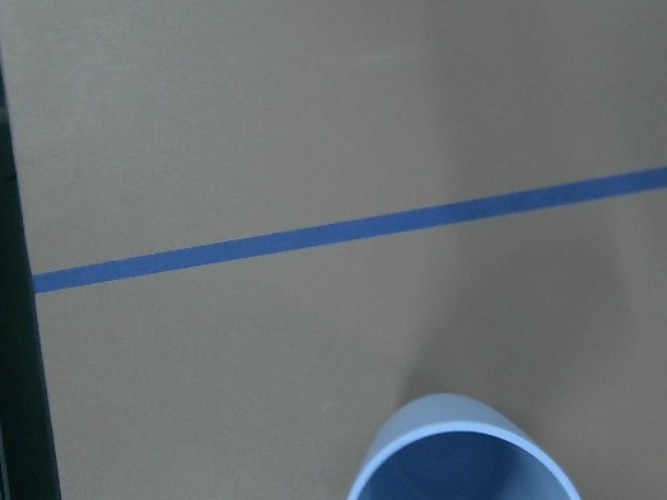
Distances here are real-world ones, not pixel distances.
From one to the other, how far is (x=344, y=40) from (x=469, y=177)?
9.5cm

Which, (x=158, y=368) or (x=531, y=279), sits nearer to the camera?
(x=531, y=279)

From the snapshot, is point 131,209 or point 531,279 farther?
point 131,209

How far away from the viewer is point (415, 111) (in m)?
0.294

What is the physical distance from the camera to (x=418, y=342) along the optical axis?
291mm

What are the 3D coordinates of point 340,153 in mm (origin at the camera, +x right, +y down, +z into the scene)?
(4, -49, 298)

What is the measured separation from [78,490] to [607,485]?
263mm

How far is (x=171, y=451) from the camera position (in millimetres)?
304

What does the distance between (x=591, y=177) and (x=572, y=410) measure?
0.113 m

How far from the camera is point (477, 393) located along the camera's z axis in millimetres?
287

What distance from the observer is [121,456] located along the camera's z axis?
30.7cm

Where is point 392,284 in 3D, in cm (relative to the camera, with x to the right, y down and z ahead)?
(2.9, 1.7, 29.3)

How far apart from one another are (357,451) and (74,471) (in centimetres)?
14.6

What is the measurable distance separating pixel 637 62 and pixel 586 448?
18.8 cm

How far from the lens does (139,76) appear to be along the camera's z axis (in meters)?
0.312

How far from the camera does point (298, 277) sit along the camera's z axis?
0.299 m

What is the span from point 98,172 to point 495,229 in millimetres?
206

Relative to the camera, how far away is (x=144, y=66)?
1.022 ft

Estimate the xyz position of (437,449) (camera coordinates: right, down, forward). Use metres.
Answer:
(0.050, 0.096, 0.286)

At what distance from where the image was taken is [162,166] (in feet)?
1.014

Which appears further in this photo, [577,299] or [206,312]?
[206,312]
